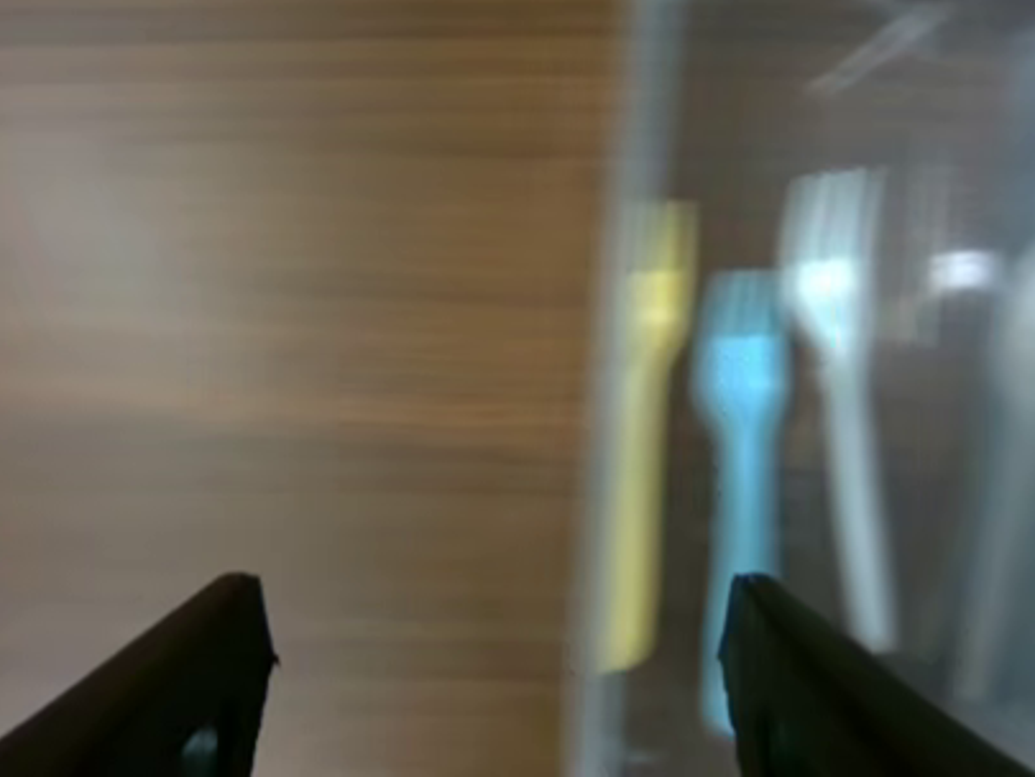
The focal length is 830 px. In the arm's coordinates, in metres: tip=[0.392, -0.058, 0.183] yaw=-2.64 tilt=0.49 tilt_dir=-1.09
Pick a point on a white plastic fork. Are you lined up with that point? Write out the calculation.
White plastic fork: at (829, 218)
Spot straight below the gripper: (495, 434)
Offset right in the picture ≈ 0.118 m
Offset up in the picture ≈ 0.078 m
Picture right, in the arm's axes = (cos(yaw), sin(yaw)) = (cos(-2.64), sin(-2.64)) = (-0.877, -0.481)
Picture up, in the arm's axes = (-sin(yaw), cos(yaw)) = (0.481, -0.877)
Move = offset right × picture right + offset up × picture up = 0.118 × (-0.877, -0.481) + 0.078 × (0.481, -0.877) = (-0.066, -0.125) m
Target = tip + move = (0.392, -0.058) + (-0.066, -0.125) = (0.326, -0.183) m
Distance to move = √((-0.066)² + (-0.125)²) = 0.141 m
Lined up (within 0.02 m)? 0.141 ≥ 0.02, so no
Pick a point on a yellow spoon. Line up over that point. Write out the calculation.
Yellow spoon: at (660, 282)
Spot straight below the gripper: (495, 434)
Offset right in the picture ≈ 0.058 m
Offset up in the picture ≈ 0.055 m
Picture right, in the arm's axes = (cos(yaw), sin(yaw)) = (cos(-2.64), sin(-2.64)) = (-0.877, -0.481)
Picture up, in the arm's axes = (-sin(yaw), cos(yaw)) = (0.481, -0.877)
Move = offset right × picture right + offset up × picture up = 0.058 × (-0.877, -0.481) + 0.055 × (0.481, -0.877) = (-0.024, -0.076) m
Target = tip + move = (0.392, -0.058) + (-0.024, -0.076) = (0.368, -0.134) m
Distance to move = √((-0.024)² + (-0.076)²) = 0.080 m
Lined up before the move (within 0.02 m)? 0.080 ≥ 0.02, so no
